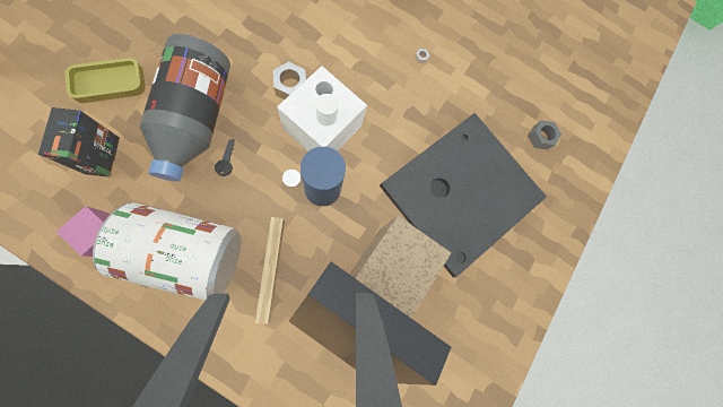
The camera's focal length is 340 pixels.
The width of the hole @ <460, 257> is 0.5 inches.
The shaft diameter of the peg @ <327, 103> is 0.9 inches.
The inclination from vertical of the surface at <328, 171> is 90 deg.
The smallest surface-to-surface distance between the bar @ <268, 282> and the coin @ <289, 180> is 1.6 inches.
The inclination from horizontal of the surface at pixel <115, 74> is 0 deg.
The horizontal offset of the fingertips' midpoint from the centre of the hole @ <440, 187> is 7.5 inches.
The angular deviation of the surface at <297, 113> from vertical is 89 deg.
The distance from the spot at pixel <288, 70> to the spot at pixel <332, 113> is 4.7 inches.
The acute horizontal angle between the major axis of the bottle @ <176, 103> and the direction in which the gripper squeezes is 82 deg.
